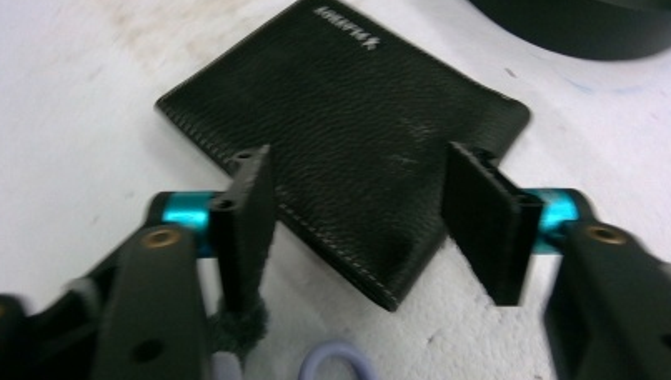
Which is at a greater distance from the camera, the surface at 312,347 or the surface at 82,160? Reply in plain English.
It would be the surface at 82,160.

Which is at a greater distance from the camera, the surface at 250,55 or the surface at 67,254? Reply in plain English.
It would be the surface at 250,55.

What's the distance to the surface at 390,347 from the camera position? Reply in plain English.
I'd estimate 5 inches.

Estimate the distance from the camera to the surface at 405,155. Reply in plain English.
That's 5 inches.

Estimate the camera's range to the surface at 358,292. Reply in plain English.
It's 5 inches away.

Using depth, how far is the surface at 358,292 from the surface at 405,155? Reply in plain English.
It's about 2 inches.

